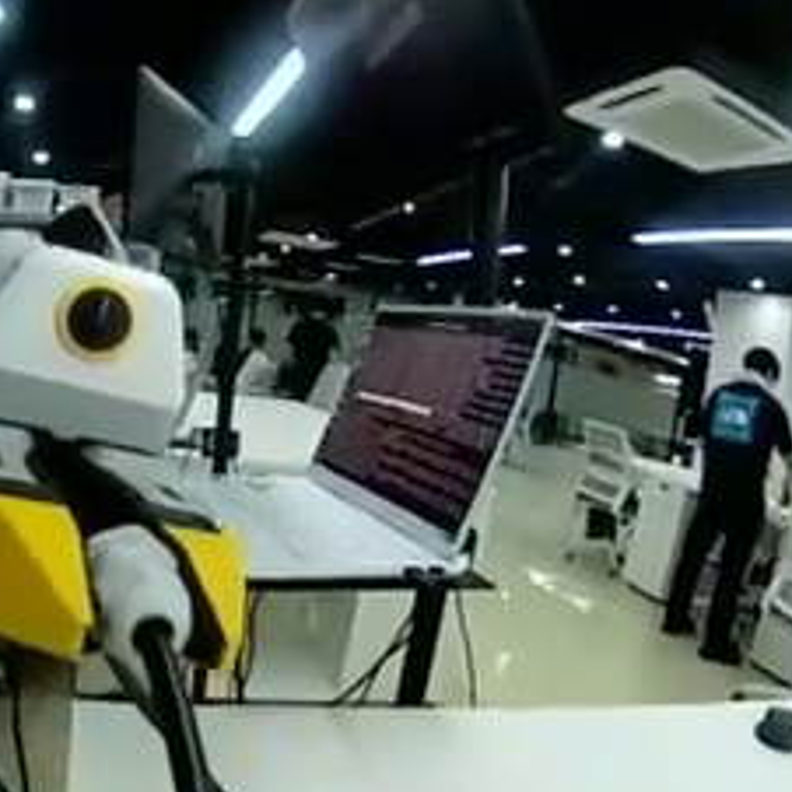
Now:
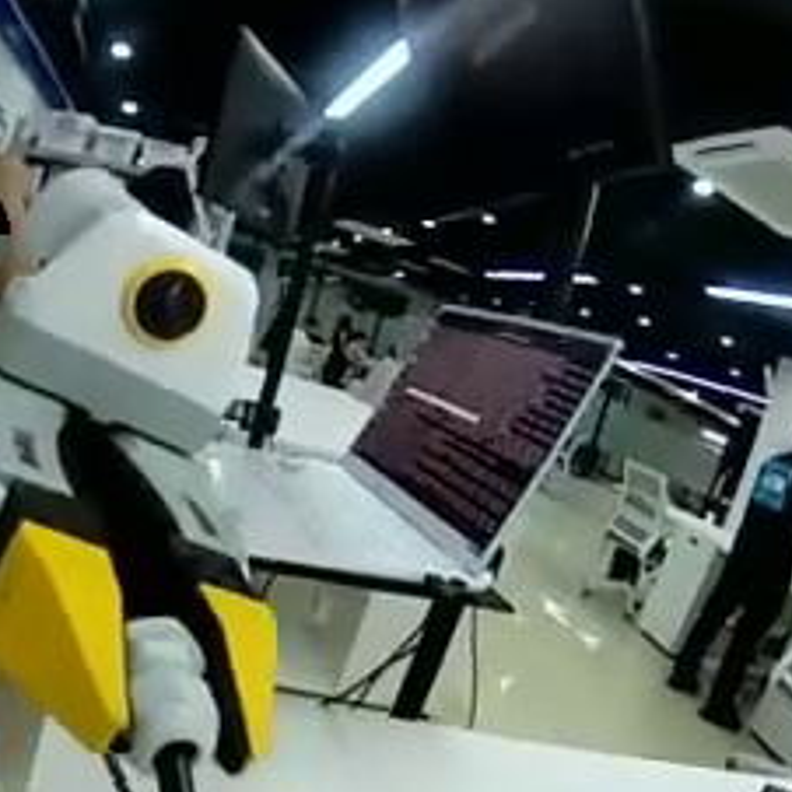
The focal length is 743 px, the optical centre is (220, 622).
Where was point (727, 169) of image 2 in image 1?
[632, 118]
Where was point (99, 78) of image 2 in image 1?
[7, 134]
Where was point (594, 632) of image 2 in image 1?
[582, 594]
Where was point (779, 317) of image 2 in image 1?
[709, 251]
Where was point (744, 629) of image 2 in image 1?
[727, 562]
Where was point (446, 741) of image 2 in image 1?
[451, 721]
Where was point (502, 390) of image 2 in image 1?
[448, 380]
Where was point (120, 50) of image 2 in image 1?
[23, 103]
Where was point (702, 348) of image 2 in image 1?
[640, 296]
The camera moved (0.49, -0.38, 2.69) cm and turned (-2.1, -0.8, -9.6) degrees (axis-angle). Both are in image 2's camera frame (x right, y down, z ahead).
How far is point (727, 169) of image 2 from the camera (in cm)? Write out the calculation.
Same point in image 1: (632, 118)
Lens distortion: too large to triangulate
Estimated depth ≈ 237.4 cm
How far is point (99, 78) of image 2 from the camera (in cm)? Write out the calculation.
Same point in image 1: (7, 134)
Lens distortion: too large to triangulate
Estimated depth ≈ 413.5 cm
